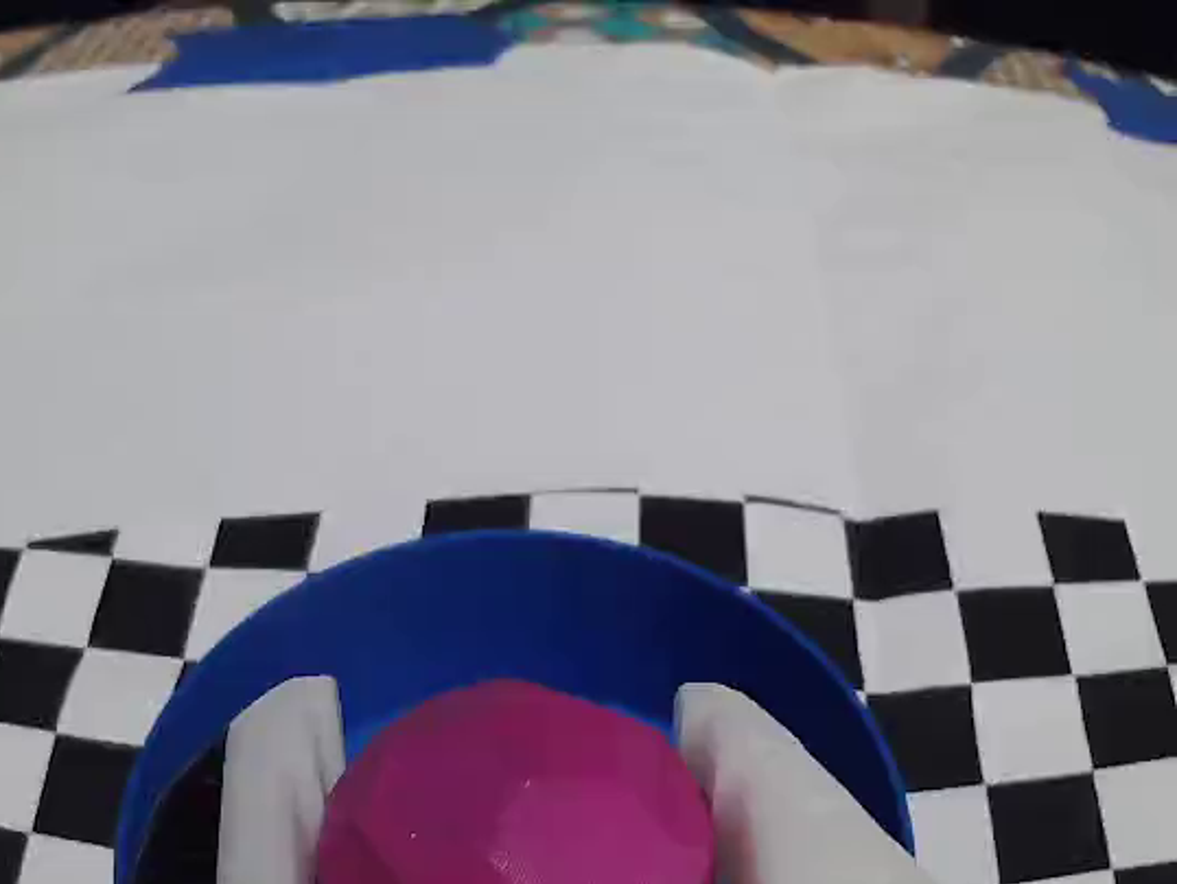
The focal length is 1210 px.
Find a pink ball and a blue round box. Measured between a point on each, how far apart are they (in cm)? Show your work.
Pink ball: pixel (517, 847), depth ≈ 8.4 cm
Blue round box: pixel (604, 622), depth ≈ 18.3 cm
Gap in the image plane ≈ 1.2 cm
Depth gap = 18.3 - 8.4 = 9.9 cm
Distance = sqrt(gap in the image plane^2 + depth gap^2) = sqrt(1.2^2 + 9.9^2) = 10.0 cm
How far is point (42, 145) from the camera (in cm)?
32.5
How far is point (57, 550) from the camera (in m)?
0.22
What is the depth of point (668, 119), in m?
0.32
